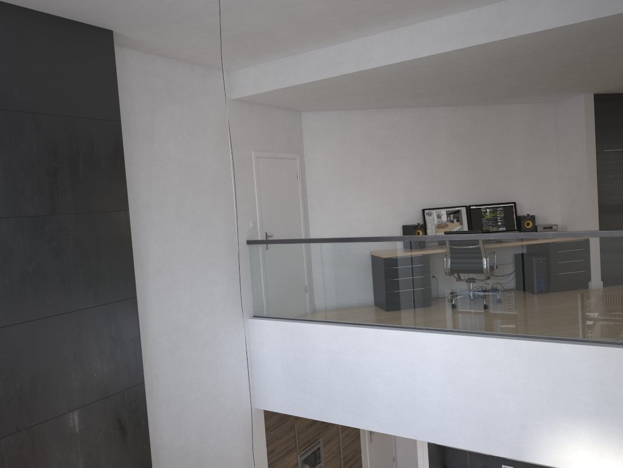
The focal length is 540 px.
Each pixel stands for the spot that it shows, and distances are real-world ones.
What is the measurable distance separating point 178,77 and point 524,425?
4.57m

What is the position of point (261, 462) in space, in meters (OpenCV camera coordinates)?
(-0.58, 2.69, 6.36)

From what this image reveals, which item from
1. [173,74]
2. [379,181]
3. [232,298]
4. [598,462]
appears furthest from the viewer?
[379,181]

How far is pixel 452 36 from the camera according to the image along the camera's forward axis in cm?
465

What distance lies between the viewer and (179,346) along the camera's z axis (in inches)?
211

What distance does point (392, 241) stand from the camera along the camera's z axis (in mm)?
5214

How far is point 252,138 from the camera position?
20.9 ft

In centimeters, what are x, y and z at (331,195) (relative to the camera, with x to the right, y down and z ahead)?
(27, -52, 737)

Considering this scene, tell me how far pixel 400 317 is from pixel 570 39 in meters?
2.88

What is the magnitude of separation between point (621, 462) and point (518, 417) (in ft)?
2.62

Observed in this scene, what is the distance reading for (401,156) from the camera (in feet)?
24.7

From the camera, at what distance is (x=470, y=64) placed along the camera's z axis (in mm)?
5213

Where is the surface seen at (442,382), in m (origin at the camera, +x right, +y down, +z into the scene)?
(1.21, 1.37, 4.97)

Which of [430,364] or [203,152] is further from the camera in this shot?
[203,152]

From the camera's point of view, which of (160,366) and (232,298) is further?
(232,298)

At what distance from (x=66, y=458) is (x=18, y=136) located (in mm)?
2362

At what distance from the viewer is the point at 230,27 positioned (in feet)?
15.0

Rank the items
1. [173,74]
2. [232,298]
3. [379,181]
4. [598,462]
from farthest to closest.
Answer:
[379,181] > [232,298] > [173,74] > [598,462]

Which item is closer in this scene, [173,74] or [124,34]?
[124,34]

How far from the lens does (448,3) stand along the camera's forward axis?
437 centimetres

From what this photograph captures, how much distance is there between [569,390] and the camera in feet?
14.4

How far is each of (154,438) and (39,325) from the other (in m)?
1.81

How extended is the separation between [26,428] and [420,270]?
11.3 feet
